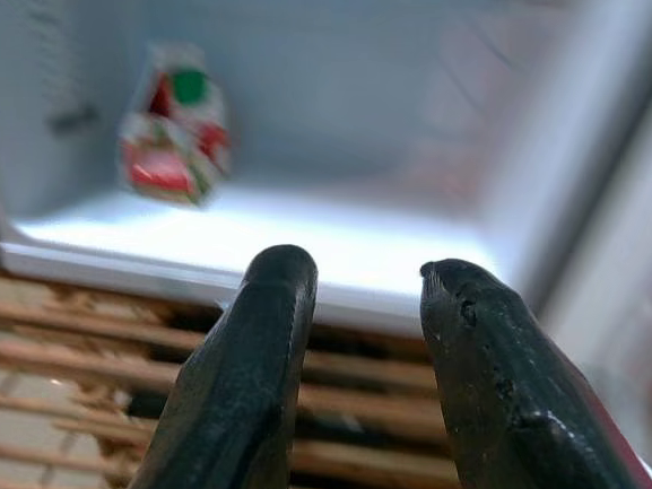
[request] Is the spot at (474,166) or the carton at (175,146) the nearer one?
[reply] carton at (175,146)
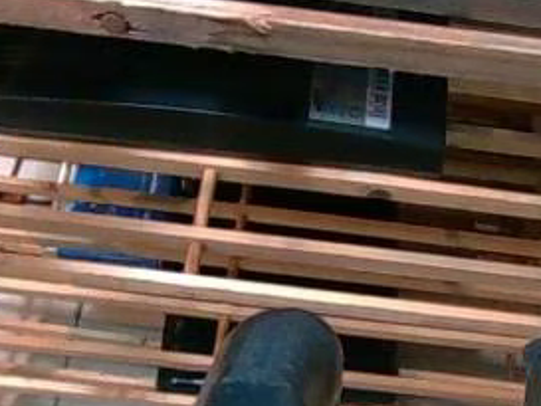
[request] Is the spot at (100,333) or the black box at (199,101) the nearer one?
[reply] black box at (199,101)
